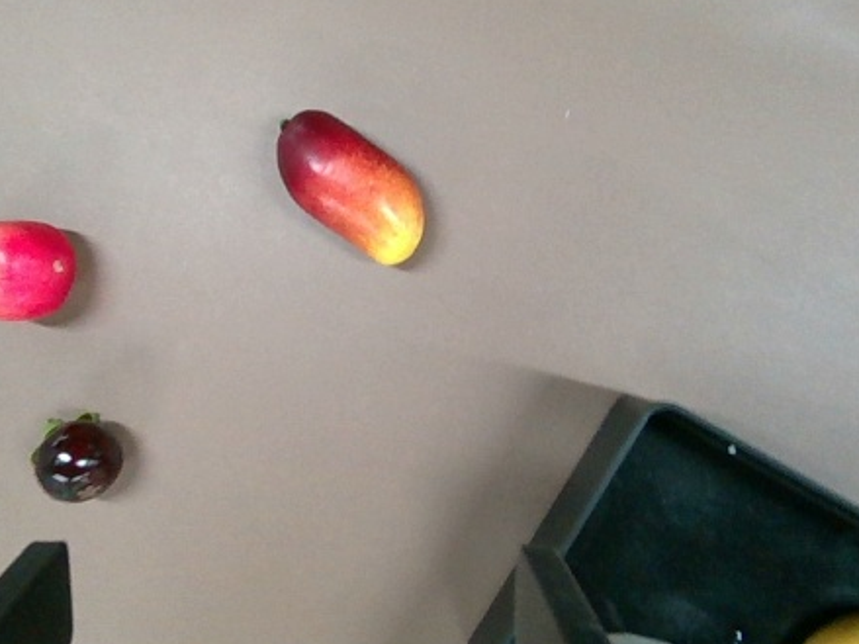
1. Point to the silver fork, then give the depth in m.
I don't see a silver fork.
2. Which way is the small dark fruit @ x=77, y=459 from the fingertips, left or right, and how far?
0.177 m to the left
